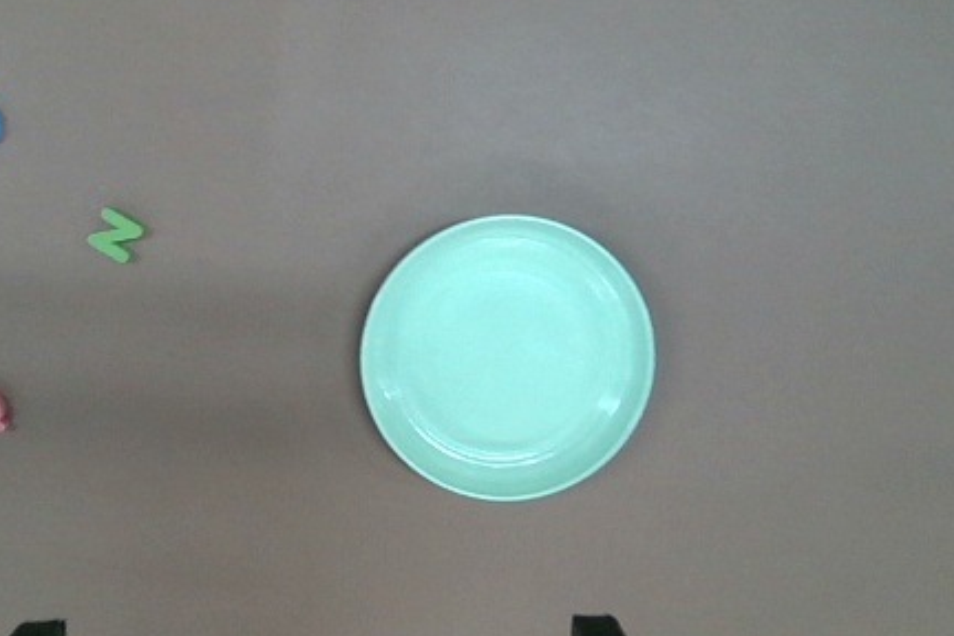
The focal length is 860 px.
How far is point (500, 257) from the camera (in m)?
0.589
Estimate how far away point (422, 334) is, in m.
0.600
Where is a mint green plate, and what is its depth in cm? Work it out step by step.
Location: (506, 341)
Edge pixels: (361, 358), (652, 358)
Apparent size = 652 − 361 = 291 px
Physical size ≈ 19.8 cm
Depth = focal length × physical size ÷ apparent size = 860 × 19.8 ÷ 291 = 58.5 cm
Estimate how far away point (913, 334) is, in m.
0.593
